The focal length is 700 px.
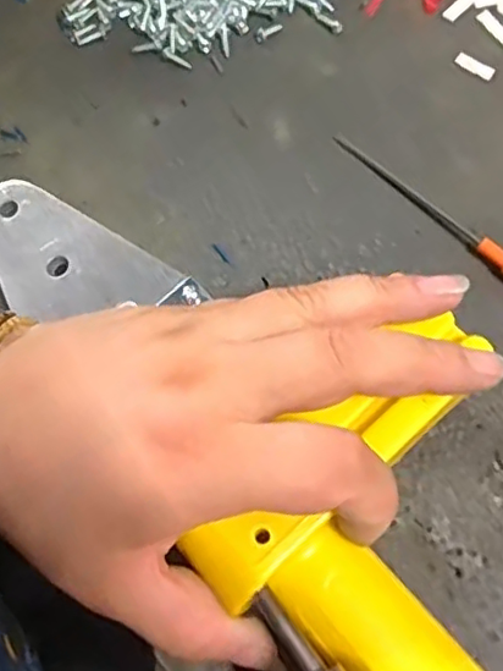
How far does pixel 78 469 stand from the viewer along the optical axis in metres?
0.19

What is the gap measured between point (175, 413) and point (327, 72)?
19.8 centimetres

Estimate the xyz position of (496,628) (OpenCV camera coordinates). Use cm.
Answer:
(8.2, 9.8, 24.6)

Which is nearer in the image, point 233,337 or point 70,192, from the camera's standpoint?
point 233,337

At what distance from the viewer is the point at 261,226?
0.30 metres

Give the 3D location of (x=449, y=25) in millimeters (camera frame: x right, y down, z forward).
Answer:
(91, -145, 322)

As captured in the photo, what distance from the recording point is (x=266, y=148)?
30.1 centimetres

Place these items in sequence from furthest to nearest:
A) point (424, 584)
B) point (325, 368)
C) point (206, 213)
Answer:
1. point (206, 213)
2. point (424, 584)
3. point (325, 368)

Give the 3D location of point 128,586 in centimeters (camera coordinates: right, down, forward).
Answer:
(-3.6, 7.1, 20.2)

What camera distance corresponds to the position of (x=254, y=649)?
212mm

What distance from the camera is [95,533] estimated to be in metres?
0.19

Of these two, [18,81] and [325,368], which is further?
[18,81]

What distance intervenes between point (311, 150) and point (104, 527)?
185 millimetres

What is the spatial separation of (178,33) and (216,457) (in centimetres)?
21.5

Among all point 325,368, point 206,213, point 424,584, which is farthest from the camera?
point 206,213

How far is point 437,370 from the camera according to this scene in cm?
20.1

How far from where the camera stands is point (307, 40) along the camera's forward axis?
0.32m

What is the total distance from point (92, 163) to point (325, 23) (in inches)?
5.01

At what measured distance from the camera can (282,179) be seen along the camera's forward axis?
0.30m

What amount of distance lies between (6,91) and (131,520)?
213mm

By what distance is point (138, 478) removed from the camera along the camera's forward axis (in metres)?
0.18

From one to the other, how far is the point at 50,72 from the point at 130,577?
0.23 meters

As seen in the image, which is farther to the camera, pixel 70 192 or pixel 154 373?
pixel 70 192
